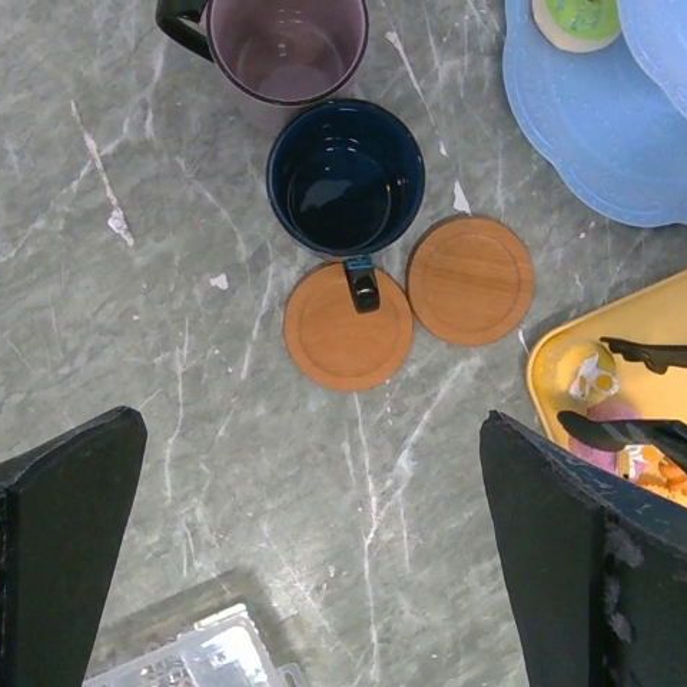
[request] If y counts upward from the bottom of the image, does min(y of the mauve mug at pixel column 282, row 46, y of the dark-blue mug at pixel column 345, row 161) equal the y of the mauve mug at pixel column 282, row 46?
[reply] no
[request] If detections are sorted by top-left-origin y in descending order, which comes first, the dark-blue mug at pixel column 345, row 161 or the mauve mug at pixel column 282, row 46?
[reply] the dark-blue mug
